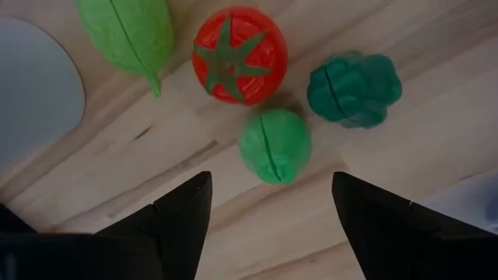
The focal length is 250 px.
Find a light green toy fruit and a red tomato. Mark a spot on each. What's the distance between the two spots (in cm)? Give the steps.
Light green toy fruit: pixel (275, 139), depth ~ 14.6 cm
Red tomato: pixel (239, 62), depth ~ 12.8 cm
Offset across the image ~ 4.4 cm
Depth offset = 14.6 - 12.8 = 1.8 cm
Straight-line distance = sqrt(offset across the image**2 + depth offset**2) = sqrt(4.4**2 + 1.8**2) = 4.8 cm
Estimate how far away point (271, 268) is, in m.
0.263
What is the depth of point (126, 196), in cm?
24.4
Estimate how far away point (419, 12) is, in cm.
14.7
